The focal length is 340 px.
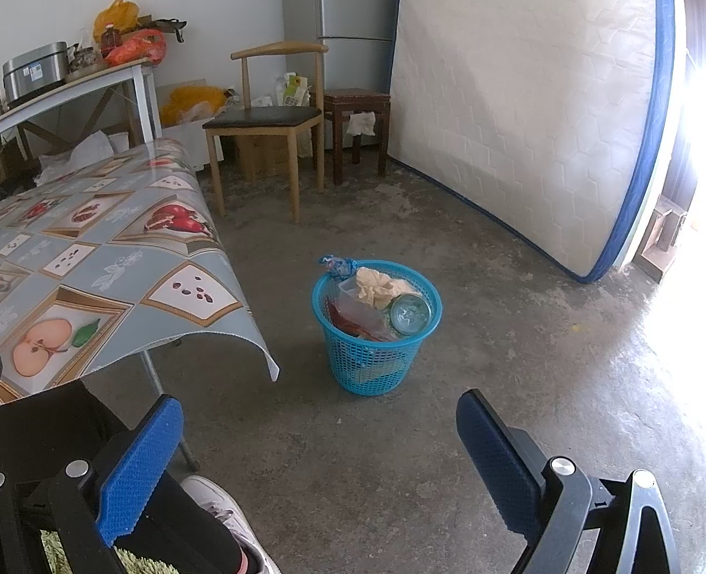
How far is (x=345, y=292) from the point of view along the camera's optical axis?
656 mm

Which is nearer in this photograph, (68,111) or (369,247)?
(369,247)

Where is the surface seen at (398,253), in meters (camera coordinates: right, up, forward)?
(0.159, 0.115, 1.169)

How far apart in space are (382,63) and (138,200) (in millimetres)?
1966

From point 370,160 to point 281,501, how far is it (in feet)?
5.963

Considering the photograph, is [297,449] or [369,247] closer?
[297,449]

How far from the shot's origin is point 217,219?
1333 mm

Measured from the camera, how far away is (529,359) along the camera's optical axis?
2.680ft

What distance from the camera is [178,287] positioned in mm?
241

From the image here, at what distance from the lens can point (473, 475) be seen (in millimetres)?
577

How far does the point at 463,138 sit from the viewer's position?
1432 mm

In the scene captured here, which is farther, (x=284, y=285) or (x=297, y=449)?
(x=284, y=285)

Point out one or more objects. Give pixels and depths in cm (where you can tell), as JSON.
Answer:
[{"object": "blue plastic basket", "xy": [376, 358], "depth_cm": 61.4}, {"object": "clear plastic container", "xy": [357, 303]}, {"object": "greenish bottle", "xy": [410, 314], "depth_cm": 57.6}, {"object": "blue wrapper", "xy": [338, 266], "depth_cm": 69.5}]

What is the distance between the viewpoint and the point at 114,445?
0.223ft

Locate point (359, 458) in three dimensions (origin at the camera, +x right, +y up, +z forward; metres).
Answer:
(0.019, -0.334, 0.606)

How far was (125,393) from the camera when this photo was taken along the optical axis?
0.662 m

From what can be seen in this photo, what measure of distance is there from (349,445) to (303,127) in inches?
41.80

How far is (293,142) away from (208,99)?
1.193 m
